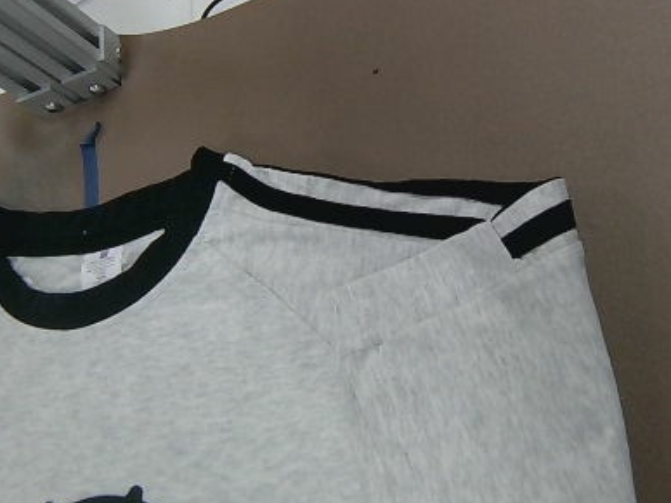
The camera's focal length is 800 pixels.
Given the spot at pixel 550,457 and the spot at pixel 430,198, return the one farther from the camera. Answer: the spot at pixel 430,198
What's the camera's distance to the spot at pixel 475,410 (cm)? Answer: 34.5 cm
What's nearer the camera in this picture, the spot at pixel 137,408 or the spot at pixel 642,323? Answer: the spot at pixel 642,323
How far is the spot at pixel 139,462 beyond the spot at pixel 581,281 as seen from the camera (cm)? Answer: 8.8 cm
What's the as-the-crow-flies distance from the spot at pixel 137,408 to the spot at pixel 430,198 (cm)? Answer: 18.3 cm
